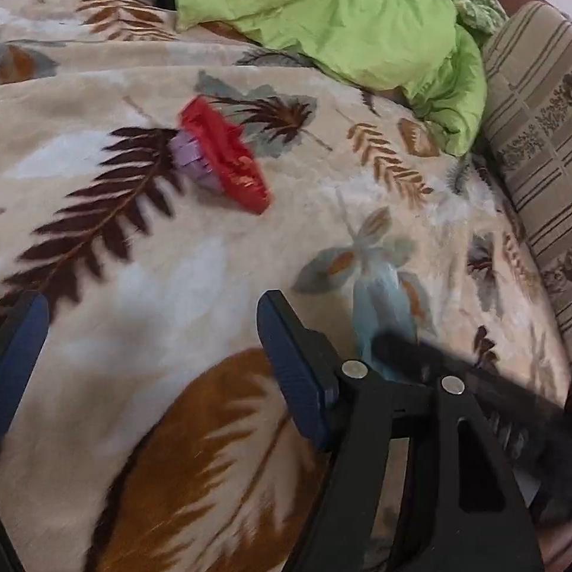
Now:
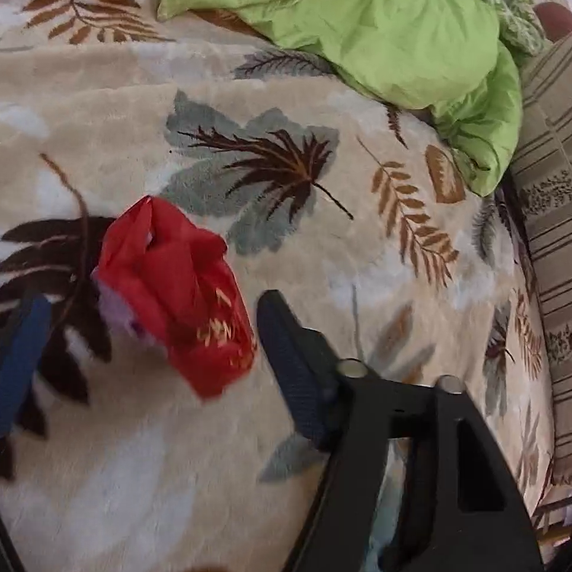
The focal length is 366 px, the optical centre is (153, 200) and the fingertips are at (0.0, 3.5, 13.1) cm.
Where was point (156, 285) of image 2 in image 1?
[211, 127]
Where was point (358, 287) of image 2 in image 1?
[341, 188]
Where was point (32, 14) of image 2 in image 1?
[92, 26]
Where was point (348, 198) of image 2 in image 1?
[328, 139]
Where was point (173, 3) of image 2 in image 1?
[188, 18]
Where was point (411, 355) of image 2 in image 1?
[394, 241]
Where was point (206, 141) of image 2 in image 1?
[221, 100]
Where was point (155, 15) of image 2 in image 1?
[174, 28]
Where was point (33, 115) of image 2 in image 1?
[118, 74]
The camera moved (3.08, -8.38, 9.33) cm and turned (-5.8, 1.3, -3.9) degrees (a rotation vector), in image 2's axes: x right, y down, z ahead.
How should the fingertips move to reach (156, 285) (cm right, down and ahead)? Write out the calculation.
Match in image 1: (211, 127)
Lens distortion: small
With the camera's turn undone = (211, 127) rotated by (5.8, -1.3, 3.9) degrees = (210, 92)
Disparity in y = 92 - 285 = -193 px
Pixels from centre = 92 - 200 = -108 px
Depth = (focal length * move down - pixels from centre * move ahead) / disparity = (366 * (-8.38) - (-108) * 9.33) / (-193) = (-3067.08 - (-1007.64)) / (-193) = -2059.44 / (-193) = 10.7 cm
Right of the camera = (x - centre x) * depth / focal length = (156 - 153) * 10.7 / 366 = 0.1 cm
Down from the camera = (y - centre y) * depth / focal length = (285 - 200) * 10.7 / 366 = 2.5 cm
Offset = (right, down, depth) - fingertips = (0.1, 2.5, 10.7) - (0.0, 3.5, 13.1) = (0.1, -1.0, -2.4) cm
Would closing now pinch that exact spot? maybe
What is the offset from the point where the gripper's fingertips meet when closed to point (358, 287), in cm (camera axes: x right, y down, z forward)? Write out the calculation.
Match in image 1: (341, 188)
Lens distortion: too large to triangulate
Estimated depth ~ 20.2 cm
Right of the camera ~ 13.1 cm
Down from the camera ~ 5.6 cm
Offset = (right, down, depth) - fingertips = (13.1, 5.6, 20.2) - (0.0, 3.5, 13.1) = (13.1, 2.1, 7.1) cm
Would closing now pinch that exact spot? no
